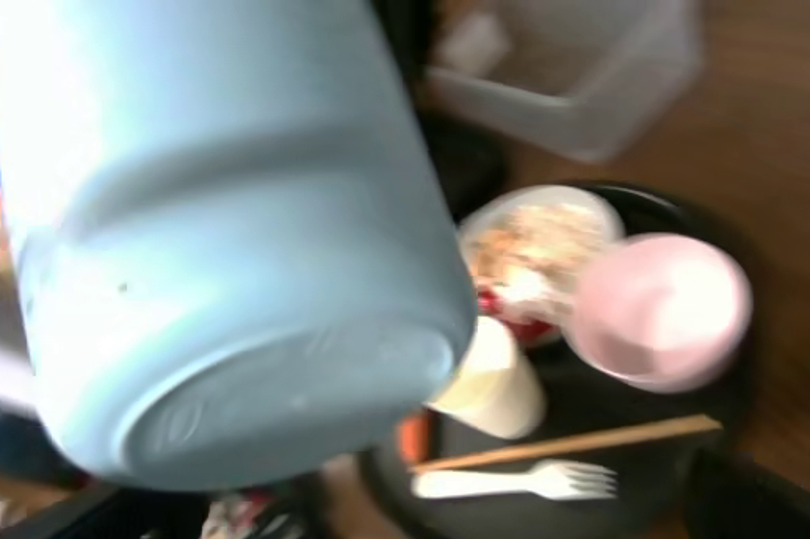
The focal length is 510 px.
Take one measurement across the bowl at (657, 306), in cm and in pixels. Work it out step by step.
Real span ≈ 12.2 cm
Edges: (581, 274), (738, 344)
Apparent span = √((738 - 581)² + (344 - 274)²) = 172 px
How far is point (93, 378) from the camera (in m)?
0.062
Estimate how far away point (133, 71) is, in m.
0.073
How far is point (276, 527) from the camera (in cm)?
44.5
